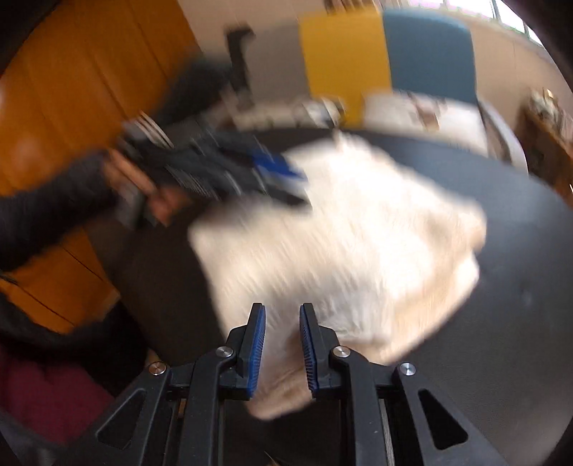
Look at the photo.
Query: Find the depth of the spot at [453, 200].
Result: Approx. 23.3 cm.
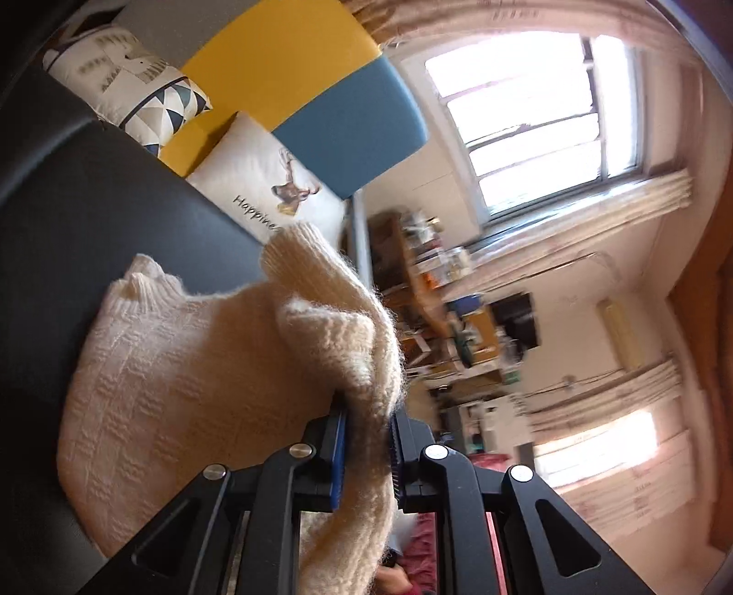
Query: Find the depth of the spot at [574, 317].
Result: Approx. 236.9 cm.
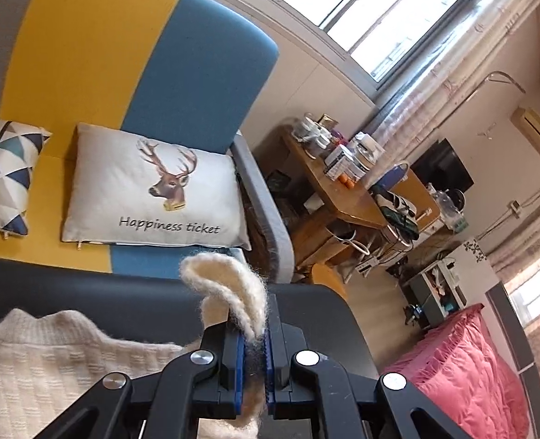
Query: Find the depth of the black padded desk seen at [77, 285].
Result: Approx. 33.7 cm.
